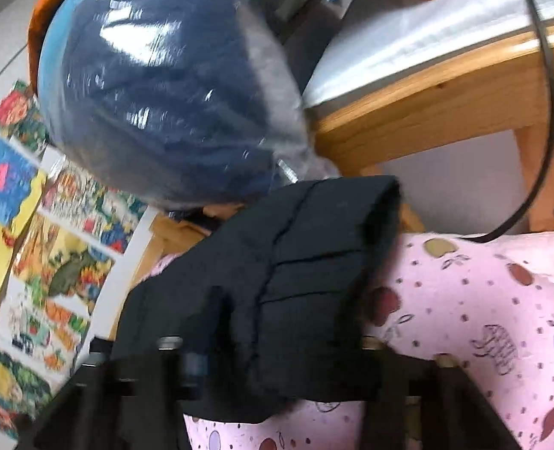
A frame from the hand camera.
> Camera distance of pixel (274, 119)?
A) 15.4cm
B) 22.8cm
A
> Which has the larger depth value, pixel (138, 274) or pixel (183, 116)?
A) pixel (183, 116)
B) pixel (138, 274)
B
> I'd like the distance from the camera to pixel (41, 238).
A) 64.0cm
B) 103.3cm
A
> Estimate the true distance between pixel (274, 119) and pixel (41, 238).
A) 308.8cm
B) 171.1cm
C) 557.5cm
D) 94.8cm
D
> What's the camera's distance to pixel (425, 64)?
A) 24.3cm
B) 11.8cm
B
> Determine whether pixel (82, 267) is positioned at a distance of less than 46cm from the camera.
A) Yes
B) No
B
